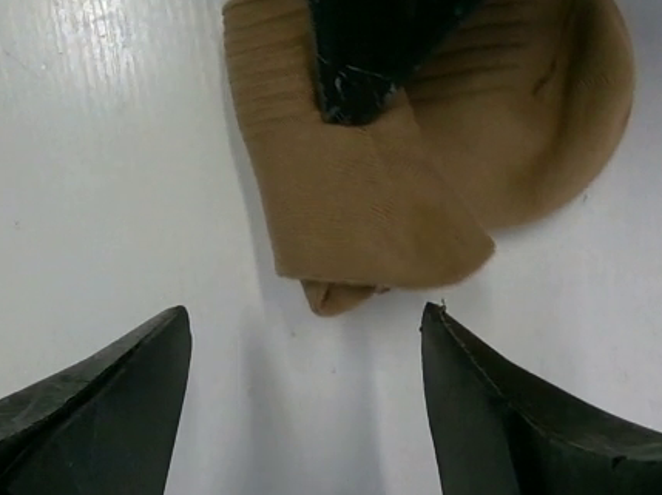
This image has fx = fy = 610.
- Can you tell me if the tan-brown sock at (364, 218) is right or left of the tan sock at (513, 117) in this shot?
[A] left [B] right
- A
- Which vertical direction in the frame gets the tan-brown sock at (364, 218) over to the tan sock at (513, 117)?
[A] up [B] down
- A
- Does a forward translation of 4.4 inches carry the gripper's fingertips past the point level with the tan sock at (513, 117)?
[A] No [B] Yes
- B
